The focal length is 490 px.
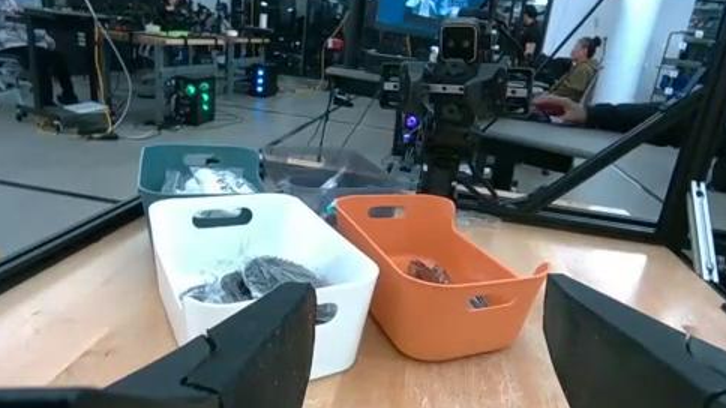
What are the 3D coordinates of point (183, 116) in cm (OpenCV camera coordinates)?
(-166.2, -81.5, 458.3)

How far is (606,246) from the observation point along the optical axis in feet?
2.219

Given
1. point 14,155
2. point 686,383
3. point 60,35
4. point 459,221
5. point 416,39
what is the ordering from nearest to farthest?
point 686,383 < point 459,221 < point 416,39 < point 14,155 < point 60,35

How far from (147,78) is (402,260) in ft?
15.370

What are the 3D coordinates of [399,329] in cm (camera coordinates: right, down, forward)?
(2.9, 9.9, 38.1)

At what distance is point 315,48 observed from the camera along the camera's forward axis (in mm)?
5066

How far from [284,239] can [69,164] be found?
3416 millimetres

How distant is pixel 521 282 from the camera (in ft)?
1.255

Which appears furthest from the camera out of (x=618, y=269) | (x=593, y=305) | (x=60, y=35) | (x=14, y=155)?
(x=60, y=35)

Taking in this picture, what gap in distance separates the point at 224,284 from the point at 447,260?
0.252m

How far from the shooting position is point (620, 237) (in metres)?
0.718

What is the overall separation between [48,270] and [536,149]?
0.923 metres

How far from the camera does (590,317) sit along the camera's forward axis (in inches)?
3.30

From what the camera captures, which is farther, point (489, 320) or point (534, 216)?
point (534, 216)

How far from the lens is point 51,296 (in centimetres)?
42.7

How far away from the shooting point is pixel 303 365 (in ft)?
0.308

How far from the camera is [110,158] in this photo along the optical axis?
357.2 cm

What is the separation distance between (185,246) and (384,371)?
0.227 meters

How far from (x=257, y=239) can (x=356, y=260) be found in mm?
155

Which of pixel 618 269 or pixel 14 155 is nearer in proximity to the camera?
pixel 618 269

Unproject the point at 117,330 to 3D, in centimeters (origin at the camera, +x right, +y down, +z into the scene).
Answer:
(-19.4, 10.0, 39.0)

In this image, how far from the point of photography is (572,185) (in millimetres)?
707

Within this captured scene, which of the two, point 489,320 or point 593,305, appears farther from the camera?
point 489,320
